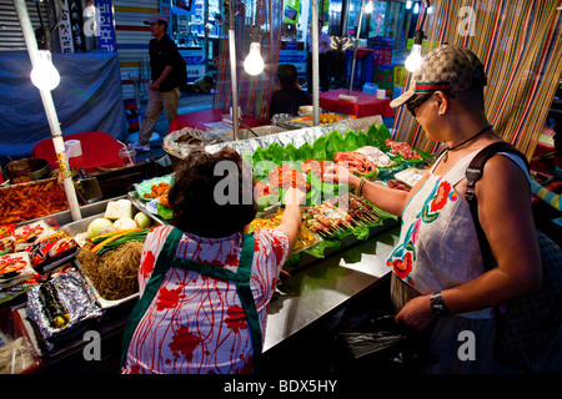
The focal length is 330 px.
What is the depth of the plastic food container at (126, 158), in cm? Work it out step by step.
Edge pixels: (126, 147), (126, 166)
Actual span ~ 23.6 cm
Span in the image = 166 - 147 = 19 px
Distance = focal length * actual span / span in the image = 330 * 23.6 / 19 = 409.9 cm
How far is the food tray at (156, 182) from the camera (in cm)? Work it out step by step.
Edge pixels: (135, 191), (173, 177)
Actual span ~ 35.5 cm
Span in the image = sqrt((173 - 135)**2 + (191 - 177)**2) = 40 px
Distance = focal length * actual span / span in the image = 330 * 35.5 / 40 = 292.9 cm
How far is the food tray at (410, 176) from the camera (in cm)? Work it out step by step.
Edge pixels: (394, 174), (424, 174)
Actual span ~ 31.3 cm
Span in the image = 424 - 394 = 30 px
Distance = focal length * actual span / span in the image = 330 * 31.3 / 30 = 344.3 cm
